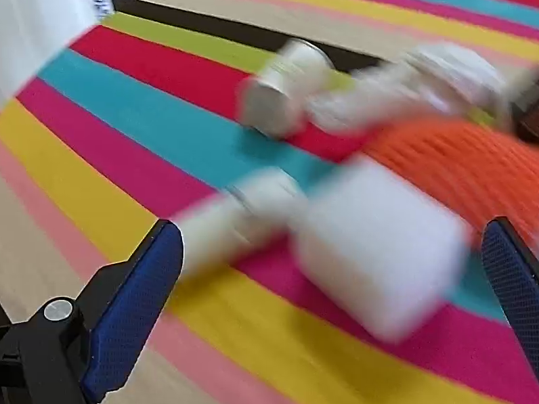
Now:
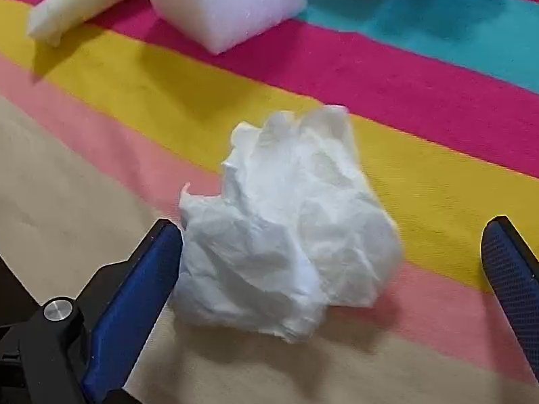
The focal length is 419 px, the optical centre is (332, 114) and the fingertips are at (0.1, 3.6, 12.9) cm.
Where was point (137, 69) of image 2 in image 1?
[293, 338]
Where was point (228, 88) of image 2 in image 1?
[394, 374]
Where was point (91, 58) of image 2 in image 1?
[233, 311]
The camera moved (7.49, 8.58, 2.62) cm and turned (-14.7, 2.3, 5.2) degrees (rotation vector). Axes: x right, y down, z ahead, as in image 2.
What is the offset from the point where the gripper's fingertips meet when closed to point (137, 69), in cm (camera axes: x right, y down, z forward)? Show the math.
Match in image 1: (293, 338)
Lens distortion: too large to triangulate
Depth ≈ 18.6 cm
Right of the camera ≈ -9.4 cm
Down from the camera ≈ -2.2 cm
From the fingertips = (right, down, depth) − fingertips = (-9.4, -2.2, 18.6) − (0.1, 3.6, 12.9) = (-9.5, -5.8, 5.7) cm
Would the fingertips close on that exact spot? no
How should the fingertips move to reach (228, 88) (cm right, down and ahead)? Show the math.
Match in image 1: (394, 374)
Lens distortion: too large to triangulate
Depth ≈ 17.3 cm
Right of the camera = (x − centre x) × depth / focal length = (228 − 332) × 17.3 / 419 = -4.3 cm
Down from the camera = (y − centre y) × depth / focal length = (88 − 114) × 17.3 / 419 = -1.1 cm
From the fingertips = (right, down, depth) − fingertips = (-4.3, -1.1, 17.3) − (0.1, 3.6, 12.9) = (-4.4, -4.7, 4.4) cm
Would the fingertips close on that exact spot? no
